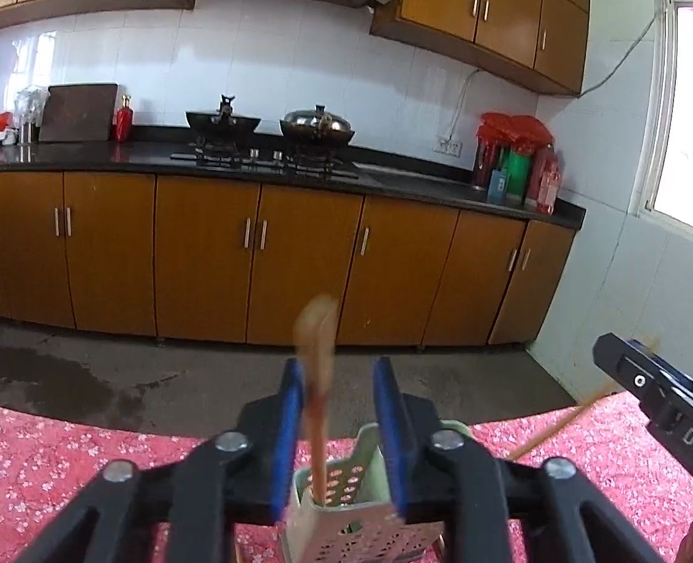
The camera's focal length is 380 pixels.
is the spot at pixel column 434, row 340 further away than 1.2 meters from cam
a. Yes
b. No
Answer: a
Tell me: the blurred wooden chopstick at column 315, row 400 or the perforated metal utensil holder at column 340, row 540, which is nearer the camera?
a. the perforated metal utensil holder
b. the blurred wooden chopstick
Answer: b
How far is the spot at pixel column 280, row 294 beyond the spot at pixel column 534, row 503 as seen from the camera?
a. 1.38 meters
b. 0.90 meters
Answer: a
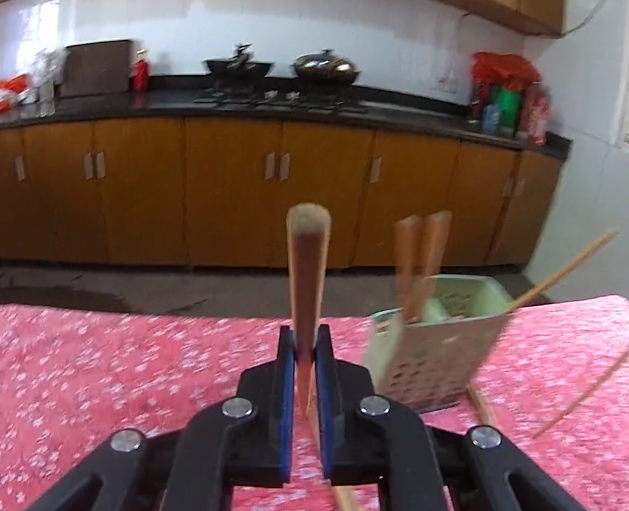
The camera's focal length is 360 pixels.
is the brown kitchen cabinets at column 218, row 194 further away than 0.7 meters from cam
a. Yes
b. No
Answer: a
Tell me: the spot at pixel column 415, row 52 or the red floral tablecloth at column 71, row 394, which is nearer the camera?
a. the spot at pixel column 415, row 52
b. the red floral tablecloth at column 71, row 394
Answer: b
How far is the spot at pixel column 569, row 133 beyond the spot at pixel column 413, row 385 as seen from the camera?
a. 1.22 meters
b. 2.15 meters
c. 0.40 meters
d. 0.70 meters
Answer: a
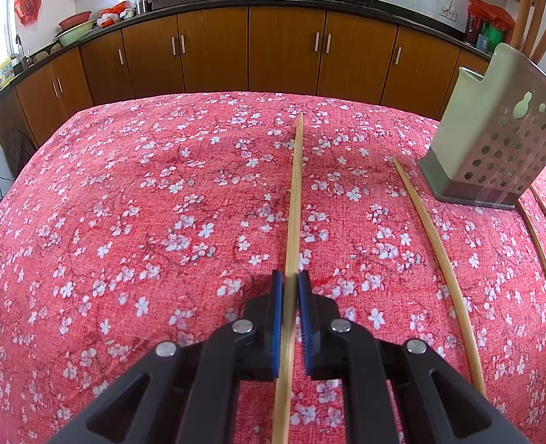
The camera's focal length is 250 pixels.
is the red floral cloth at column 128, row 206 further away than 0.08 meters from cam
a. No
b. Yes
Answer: b
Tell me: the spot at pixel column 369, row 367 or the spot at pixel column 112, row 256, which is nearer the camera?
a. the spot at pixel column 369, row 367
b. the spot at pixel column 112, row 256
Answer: a
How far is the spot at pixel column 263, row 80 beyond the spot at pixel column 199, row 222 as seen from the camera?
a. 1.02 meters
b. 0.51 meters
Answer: a
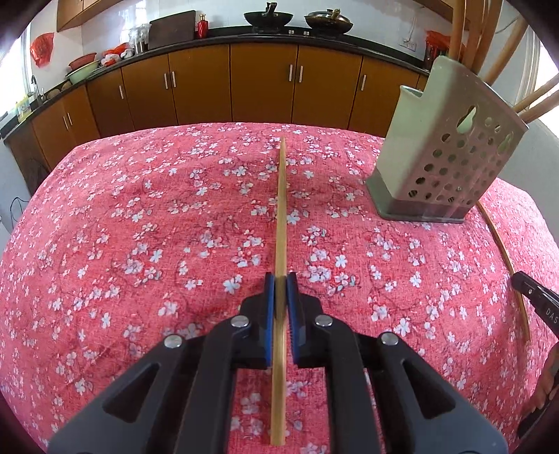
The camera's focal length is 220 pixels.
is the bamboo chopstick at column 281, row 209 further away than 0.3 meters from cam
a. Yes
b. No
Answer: b
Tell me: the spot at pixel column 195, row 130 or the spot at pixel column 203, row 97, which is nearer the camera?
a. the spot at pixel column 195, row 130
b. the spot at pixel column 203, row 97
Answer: a
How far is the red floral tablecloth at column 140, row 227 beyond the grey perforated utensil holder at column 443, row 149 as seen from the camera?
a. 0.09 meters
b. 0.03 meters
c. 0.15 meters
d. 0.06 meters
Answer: b
